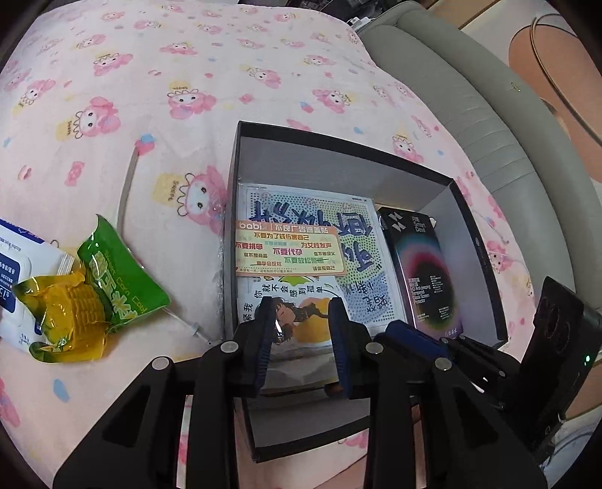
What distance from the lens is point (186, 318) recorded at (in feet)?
0.553

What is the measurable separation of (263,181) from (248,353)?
0.628 feet

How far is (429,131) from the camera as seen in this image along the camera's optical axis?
1.727ft

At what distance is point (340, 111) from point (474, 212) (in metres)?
0.394

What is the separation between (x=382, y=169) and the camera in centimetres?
24.5

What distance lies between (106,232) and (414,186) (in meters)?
0.348

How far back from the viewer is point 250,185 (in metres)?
0.233

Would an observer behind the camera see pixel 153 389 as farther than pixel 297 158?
No

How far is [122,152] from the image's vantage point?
183mm

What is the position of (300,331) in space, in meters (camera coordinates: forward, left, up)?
(0.175, -0.001, -0.068)

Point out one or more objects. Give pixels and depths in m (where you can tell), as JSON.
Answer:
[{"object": "sticker pack", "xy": [290, 286], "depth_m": 0.191}, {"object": "wipes pack", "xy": [23, 271]}, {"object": "sweet corn packet", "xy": [94, 290]}, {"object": "black box", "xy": [339, 158], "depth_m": 0.224}, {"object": "pink bedsheet", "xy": [169, 75], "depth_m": 0.255}]

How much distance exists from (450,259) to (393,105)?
17.27 inches

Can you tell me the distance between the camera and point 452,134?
0.533 meters

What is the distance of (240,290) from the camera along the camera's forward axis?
0.176 m

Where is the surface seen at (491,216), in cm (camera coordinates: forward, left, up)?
(43.5, -49.3, 7.6)

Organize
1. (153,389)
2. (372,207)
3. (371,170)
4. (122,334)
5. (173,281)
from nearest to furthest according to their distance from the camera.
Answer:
(153,389) < (122,334) < (173,281) < (371,170) < (372,207)

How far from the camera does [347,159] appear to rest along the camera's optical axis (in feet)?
0.745

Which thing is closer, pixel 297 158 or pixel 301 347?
pixel 301 347
